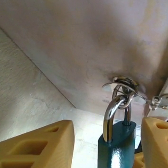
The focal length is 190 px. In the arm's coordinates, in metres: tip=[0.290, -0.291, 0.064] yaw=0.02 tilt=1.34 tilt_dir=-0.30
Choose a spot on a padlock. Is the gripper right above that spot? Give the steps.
Padlock: at (118, 155)
Spot straight below the gripper: (106, 126)
Gap right in the image: about -0.012 m, after correcting for the viewing angle (in raw pixels, the point is right of the landing spot)
Gap up in the image: about 0.000 m
Image right, in the arm's axes = (cos(yaw), sin(yaw)) = (cos(0.02), sin(0.02)) = (1.000, 0.020)
Image up, in the arm's axes = (-sin(yaw), cos(yaw)) = (-0.020, 1.000)
Move = gap right * image right + gap up * image up = -0.012 * (1.000, 0.020) + 0.000 * (-0.020, 1.000) = (-0.012, 0.000) m
Target = tip + move = (0.290, -0.291) + (-0.012, 0.000) = (0.278, -0.291) m
Length of the move = sqrt((-0.012)^2 + 0.000^2) = 0.012 m
Lined up (within 0.02 m)? 0.012 < 0.02, so yes
